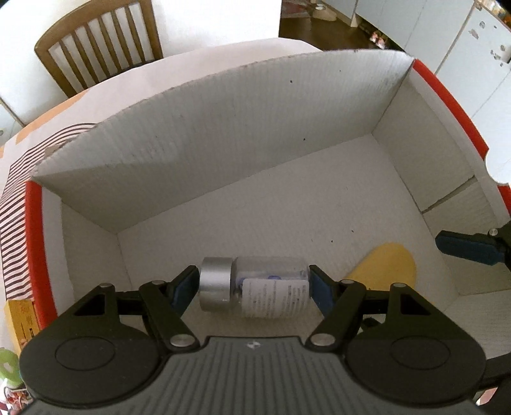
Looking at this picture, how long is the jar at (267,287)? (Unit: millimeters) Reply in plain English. Lengthwise, the jar at (267,287) comes in at around 63 mm.
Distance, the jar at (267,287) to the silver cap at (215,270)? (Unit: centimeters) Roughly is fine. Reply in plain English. The straight-line distance between the jar at (267,287) and the silver cap at (215,270) is 3 cm.
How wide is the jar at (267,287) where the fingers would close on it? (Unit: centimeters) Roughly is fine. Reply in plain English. The real width of the jar at (267,287) is roughly 4 cm.
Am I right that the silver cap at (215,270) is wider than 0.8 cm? Yes.
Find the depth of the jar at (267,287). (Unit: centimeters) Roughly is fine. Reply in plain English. The jar at (267,287) sits 13 cm from the camera.
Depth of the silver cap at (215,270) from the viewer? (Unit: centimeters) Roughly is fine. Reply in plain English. The silver cap at (215,270) has a depth from the camera of 13 cm.
